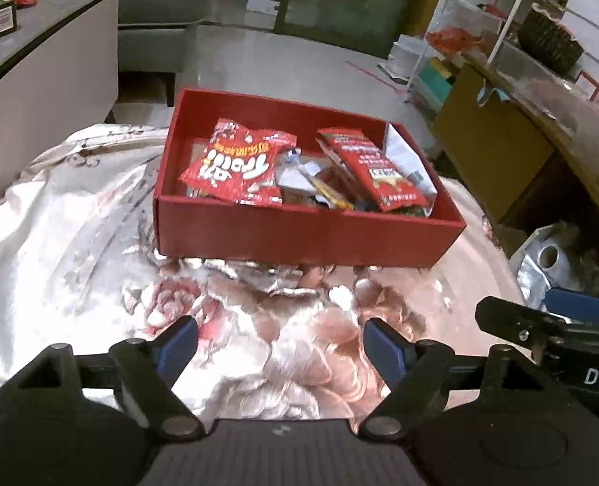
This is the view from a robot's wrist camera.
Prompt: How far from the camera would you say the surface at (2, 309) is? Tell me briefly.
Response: It's 198 mm away.

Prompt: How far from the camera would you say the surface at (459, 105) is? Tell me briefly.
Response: It's 844 mm away.

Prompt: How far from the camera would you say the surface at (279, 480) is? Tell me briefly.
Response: It's 46 mm away.

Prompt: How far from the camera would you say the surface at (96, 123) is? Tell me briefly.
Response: It's 597 mm away.

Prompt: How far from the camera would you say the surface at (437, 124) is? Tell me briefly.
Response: It's 956 mm away.

